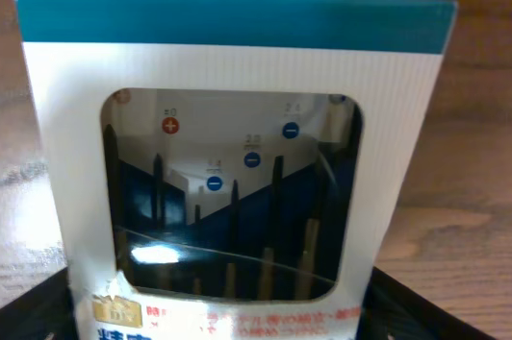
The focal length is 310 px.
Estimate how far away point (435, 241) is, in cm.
9.9
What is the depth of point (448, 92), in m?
0.08
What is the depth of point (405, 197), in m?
0.09
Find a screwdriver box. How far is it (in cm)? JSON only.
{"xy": [230, 105], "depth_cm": 7.0}
